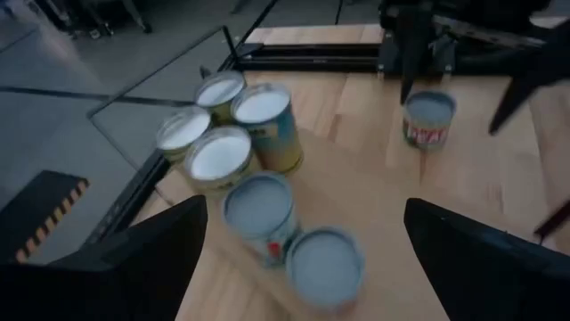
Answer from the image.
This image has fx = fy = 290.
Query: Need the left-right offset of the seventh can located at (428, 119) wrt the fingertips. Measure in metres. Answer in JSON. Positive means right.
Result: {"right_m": 0.17}
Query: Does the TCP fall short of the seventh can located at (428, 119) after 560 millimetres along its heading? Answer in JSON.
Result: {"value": false}
